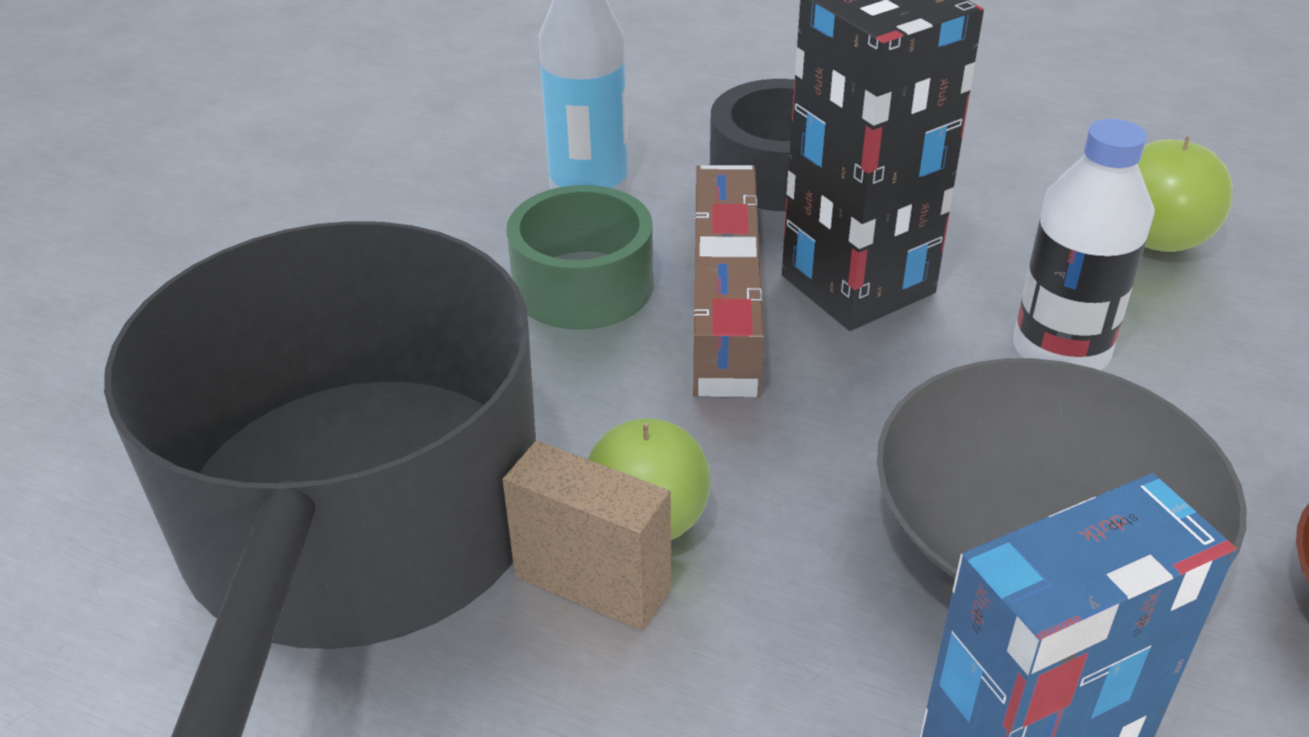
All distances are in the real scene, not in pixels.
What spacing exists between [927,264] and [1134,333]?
0.442 feet

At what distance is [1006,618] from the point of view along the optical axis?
40.0 cm

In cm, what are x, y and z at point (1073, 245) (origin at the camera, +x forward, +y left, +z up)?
(69.7, -23.3, 6.8)

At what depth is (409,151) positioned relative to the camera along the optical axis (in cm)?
95.7

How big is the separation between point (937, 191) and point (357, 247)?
34.1cm

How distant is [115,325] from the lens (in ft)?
2.625

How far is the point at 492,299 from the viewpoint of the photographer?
2.191 feet

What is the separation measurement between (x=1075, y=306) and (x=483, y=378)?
34.1cm

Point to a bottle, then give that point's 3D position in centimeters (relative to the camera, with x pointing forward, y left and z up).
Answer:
(1086, 251), at (69.5, -23.9, 6.5)

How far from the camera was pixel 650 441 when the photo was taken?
0.628 metres

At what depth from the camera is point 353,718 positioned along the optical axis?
0.578 m

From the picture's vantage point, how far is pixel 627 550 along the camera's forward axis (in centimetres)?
57.9

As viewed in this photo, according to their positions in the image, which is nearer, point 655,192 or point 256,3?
point 655,192

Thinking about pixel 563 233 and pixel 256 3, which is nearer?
pixel 563 233

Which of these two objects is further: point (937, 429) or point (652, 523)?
point (937, 429)

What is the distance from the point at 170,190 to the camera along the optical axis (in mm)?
919

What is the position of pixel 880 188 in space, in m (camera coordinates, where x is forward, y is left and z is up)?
(0.724, -0.130, 0.104)

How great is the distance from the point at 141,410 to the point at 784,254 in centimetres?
40.2
